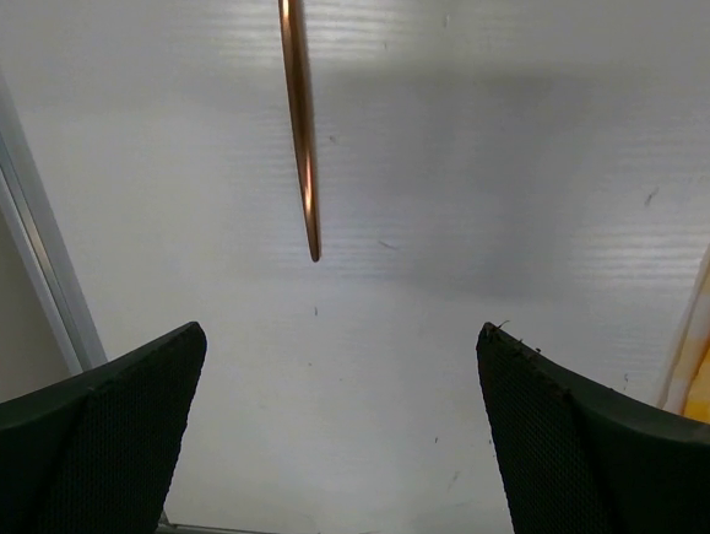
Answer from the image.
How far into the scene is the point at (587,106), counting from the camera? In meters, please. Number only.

0.194

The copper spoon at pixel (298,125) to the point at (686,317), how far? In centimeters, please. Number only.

20.6

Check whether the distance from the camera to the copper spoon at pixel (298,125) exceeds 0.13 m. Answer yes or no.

Yes.

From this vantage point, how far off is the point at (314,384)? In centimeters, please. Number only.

28.6

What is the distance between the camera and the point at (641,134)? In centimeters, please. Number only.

19.6

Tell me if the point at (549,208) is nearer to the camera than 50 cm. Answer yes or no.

Yes.

